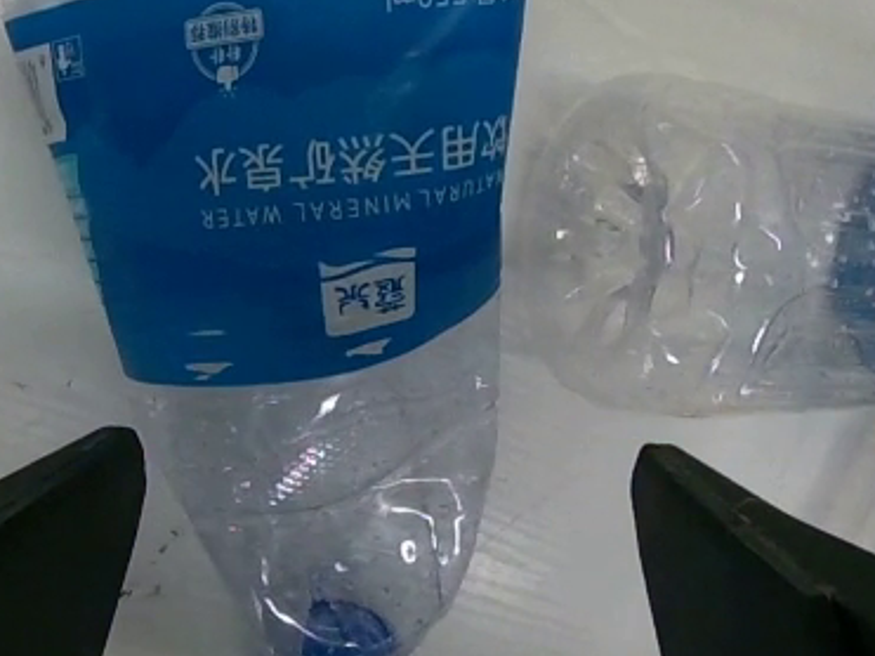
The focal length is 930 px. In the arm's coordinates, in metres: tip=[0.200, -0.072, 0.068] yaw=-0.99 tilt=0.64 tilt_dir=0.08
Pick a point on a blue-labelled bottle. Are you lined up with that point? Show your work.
Blue-labelled bottle: at (267, 227)
Spot straight below the gripper: (301, 346)
Gap right in the image: about -0.015 m
Gap up in the image: about 0.037 m
Image right, in the arm's axes = (cos(yaw), sin(yaw)) = (cos(-0.99), sin(-0.99)) = (0.549, -0.836)
Image up, in the arm's axes = (-sin(yaw), cos(yaw)) = (0.836, 0.549)
Move = gap right * image right + gap up * image up = -0.015 * (0.549, -0.836) + 0.037 * (0.836, 0.549) = (0.023, 0.033) m
Goal = tip + move = (0.200, -0.072) + (0.023, 0.033) = (0.223, -0.039) m
Distance to move = sqrt(0.023^2 + 0.033^2) = 0.040 m
Lined up (within 0.02 m)? 0.040 >= 0.02, so no
